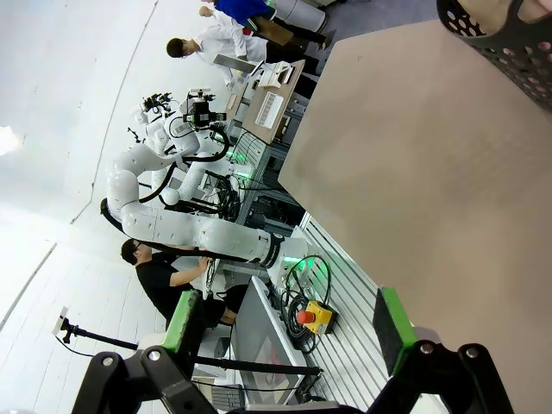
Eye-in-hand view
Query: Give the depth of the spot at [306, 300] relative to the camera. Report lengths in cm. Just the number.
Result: 100.9
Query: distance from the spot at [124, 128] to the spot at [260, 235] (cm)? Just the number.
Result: 330.5
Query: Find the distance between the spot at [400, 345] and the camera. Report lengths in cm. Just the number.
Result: 9.7
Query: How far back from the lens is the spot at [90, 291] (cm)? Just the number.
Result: 258.1
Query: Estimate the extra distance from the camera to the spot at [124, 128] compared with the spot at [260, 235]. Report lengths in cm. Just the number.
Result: 247.2
